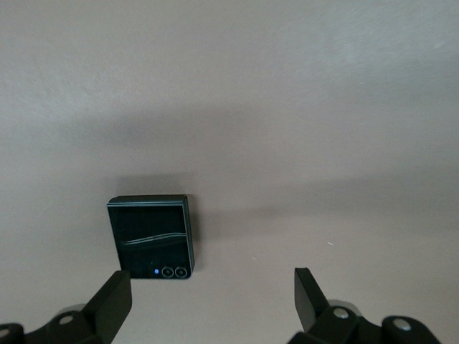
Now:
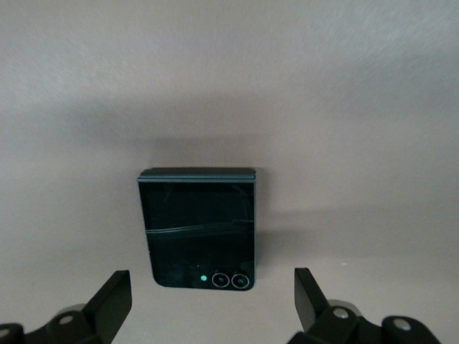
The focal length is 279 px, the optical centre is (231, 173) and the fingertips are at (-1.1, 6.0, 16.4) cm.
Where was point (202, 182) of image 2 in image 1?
[149, 206]
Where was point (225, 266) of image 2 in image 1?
[170, 262]
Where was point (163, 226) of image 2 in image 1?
[126, 238]
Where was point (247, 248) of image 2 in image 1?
[183, 249]
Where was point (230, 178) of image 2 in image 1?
[168, 203]
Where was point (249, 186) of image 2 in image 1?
[181, 208]
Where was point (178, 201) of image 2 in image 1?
[135, 219]
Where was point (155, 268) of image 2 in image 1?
[123, 265]
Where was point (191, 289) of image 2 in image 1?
[148, 279]
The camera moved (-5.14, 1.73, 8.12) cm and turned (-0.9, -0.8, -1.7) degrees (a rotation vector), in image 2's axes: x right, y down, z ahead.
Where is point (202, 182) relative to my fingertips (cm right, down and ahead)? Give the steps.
In image 1: (149, 206)
Lens distortion: small
Without the rotation = (149, 206) rotated by (0.9, 0.8, 1.7) degrees = (152, 199)
Disparity in x = 152 − 202 = -50 px
Pixels from centre = 152 − 231 = -79 px
Depth = (focal length × move right − pixels from centre × move ahead) / disparity = (279 × (-5.14) − (-79) × 8.12) / (-50) = (-1434.06 − (-641.48)) / (-50) = -792.58 / (-50) = 15.9 cm
Right of the camera = (x − centre x) × depth / focal length = (202 − 231) × 15.9 / 279 = -1.7 cm
Down from the camera = (y − centre y) × depth / focal length = (182 − 173) × 15.9 / 279 = 0.5 cm
From the fingertips = (right, down, depth) − fingertips = (-1.7, 0.5, 15.9) − (-1.1, 6.0, 16.4) = (-0.6, -5.5, -0.5) cm
Is that point where the fingertips would close? no
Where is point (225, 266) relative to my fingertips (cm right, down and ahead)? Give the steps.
In image 1: (170, 262)
Lens distortion: small
Without the rotation = (170, 262) rotated by (0.9, 0.8, 1.7) degrees = (172, 255)
Disparity in x = 172 − 225 = -53 px
Pixels from centre = 172 − 231 = -59 px
Depth = (focal length × move right − pixels from centre × move ahead) / disparity = (279 × (-5.14) − (-59) × 8.12) / (-53) = (-1434.06 − (-479.08)) / (-53) = -954.98 / (-53) = 18.0 cm
Right of the camera = (x − centre x) × depth / focal length = (225 − 231) × 18.0 / 279 = -0.4 cm
Down from the camera = (y − centre y) × depth / focal length = (266 − 173) × 18.0 / 279 = 6.0 cm
From the fingertips = (right, down, depth) − fingertips = (-0.4, 6.0, 18.0) − (-1.1, 6.0, 16.4) = (0.7, 0.0, 1.6) cm
Is that point where the fingertips would close? maybe
